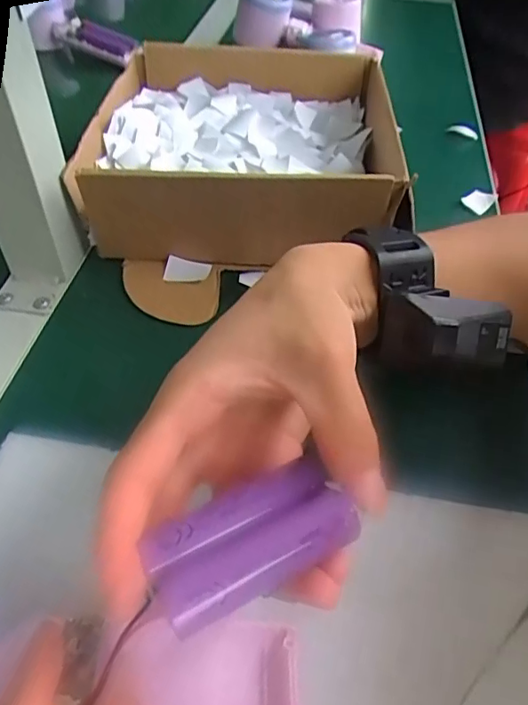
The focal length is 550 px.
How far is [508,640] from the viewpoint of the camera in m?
0.23

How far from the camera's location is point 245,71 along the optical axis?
0.48 metres

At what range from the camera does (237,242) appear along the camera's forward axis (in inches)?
14.28

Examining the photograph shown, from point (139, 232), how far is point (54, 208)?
5.3 centimetres

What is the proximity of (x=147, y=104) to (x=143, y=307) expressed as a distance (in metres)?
0.18

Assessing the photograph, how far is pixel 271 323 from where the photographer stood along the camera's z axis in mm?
201

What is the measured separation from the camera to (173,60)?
0.49 meters

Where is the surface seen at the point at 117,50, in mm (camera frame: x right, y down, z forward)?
(-157, -324, 594)

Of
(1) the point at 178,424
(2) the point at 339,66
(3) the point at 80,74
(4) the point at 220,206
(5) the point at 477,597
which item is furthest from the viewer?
(3) the point at 80,74

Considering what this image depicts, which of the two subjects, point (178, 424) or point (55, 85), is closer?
point (178, 424)

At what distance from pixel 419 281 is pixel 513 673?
0.17 meters

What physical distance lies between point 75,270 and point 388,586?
0.903 ft

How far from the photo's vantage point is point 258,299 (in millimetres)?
212

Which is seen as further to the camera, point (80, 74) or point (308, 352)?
point (80, 74)

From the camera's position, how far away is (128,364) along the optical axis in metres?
0.32

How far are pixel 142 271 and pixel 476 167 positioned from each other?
1.067 ft

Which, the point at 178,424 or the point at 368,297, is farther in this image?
the point at 368,297

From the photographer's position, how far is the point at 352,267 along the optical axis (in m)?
0.25

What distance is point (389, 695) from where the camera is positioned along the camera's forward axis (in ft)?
0.68

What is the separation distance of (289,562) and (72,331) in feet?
0.75

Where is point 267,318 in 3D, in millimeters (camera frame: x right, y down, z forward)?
(1, -13, 203)

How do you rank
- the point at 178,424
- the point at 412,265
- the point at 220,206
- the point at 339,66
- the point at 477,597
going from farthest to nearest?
1. the point at 339,66
2. the point at 220,206
3. the point at 412,265
4. the point at 477,597
5. the point at 178,424

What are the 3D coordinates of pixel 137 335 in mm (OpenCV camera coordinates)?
(-78, -11, 341)
